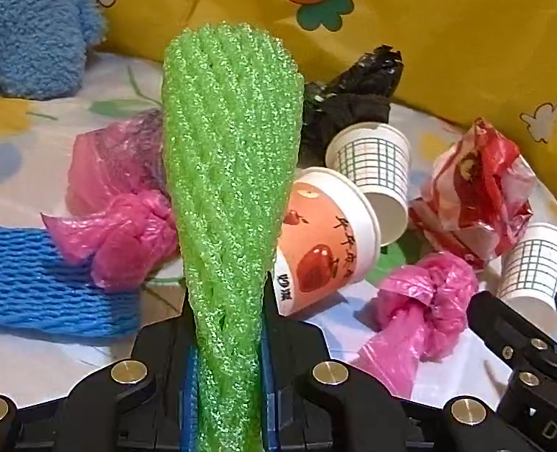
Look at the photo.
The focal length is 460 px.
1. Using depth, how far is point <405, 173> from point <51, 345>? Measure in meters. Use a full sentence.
Between point <405, 173> and point <51, 345>, the distance is 0.254 meters.
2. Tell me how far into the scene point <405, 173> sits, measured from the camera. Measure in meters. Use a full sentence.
The distance from the camera to point <405, 173> is 0.317 meters.
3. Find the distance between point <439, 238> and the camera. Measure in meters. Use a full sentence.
The camera is separated from point <439, 238> by 0.308 meters.
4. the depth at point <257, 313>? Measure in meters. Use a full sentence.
Seen from the camera, point <257, 313> lies at a depth of 0.094 meters.
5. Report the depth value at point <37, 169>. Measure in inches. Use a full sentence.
Point <37, 169> has a depth from the camera of 10.5 inches.
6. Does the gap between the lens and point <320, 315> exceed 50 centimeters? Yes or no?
no
